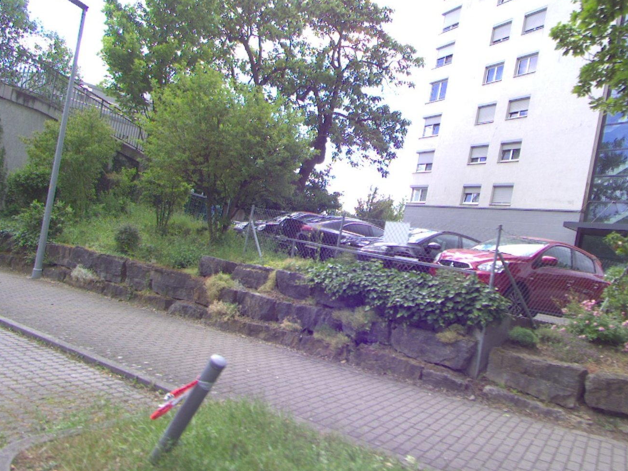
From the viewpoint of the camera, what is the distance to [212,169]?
35.5ft

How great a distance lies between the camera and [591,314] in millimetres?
6092

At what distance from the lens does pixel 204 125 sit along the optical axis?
10352mm

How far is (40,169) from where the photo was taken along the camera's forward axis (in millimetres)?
15948

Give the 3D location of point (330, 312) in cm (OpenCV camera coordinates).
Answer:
(26, 108, 689)

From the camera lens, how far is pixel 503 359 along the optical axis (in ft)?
17.7

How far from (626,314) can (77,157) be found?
1384 centimetres

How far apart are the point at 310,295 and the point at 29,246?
334 inches

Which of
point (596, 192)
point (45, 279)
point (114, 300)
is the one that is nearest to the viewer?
point (114, 300)

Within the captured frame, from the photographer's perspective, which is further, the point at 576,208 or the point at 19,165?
the point at 576,208

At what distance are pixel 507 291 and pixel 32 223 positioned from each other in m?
11.4

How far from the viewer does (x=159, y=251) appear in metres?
10.5

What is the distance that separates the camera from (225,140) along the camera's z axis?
11371 millimetres

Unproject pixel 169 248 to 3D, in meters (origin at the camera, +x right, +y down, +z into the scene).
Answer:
(-3.01, 0.27, 10.21)

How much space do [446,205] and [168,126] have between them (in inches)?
1019

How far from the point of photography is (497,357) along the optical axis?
17.9 feet

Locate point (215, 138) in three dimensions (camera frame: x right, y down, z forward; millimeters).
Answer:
(-2132, -2044, 10707)

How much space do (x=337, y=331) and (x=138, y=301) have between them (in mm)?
4385

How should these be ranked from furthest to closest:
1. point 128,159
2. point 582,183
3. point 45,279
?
point 582,183 → point 128,159 → point 45,279

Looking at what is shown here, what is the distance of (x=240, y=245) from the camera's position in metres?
11.1

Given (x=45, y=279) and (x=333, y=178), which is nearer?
(x=45, y=279)

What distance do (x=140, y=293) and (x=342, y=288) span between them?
4.59 meters

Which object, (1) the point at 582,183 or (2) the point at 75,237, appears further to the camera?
(1) the point at 582,183
